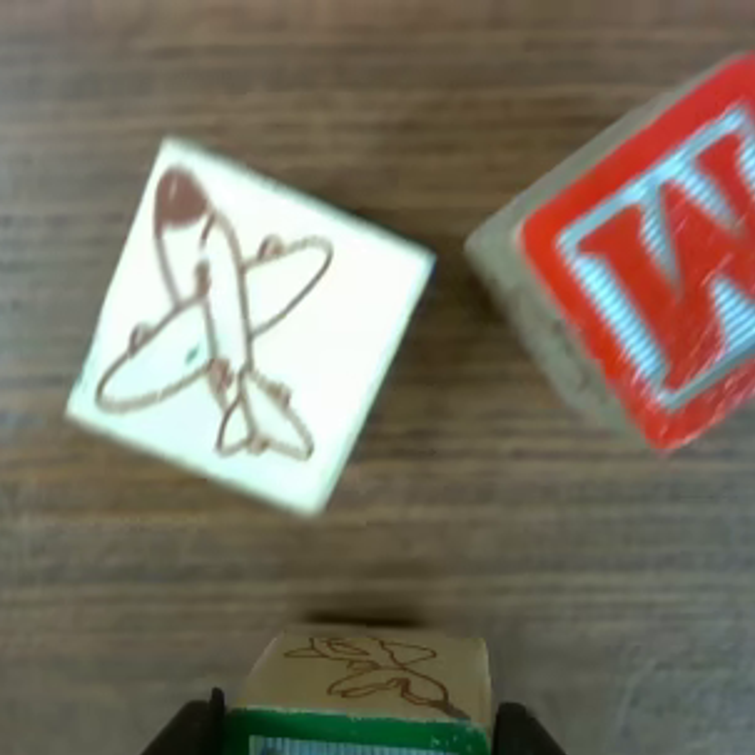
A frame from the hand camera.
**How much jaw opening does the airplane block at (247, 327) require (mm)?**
29 mm or so.

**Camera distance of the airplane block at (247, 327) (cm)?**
8.2 cm.

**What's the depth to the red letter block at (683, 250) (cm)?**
Looks like 8.2 cm.

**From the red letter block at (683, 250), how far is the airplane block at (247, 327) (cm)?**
approx 4.5 cm

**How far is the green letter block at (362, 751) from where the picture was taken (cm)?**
About 8.6 cm from the camera.

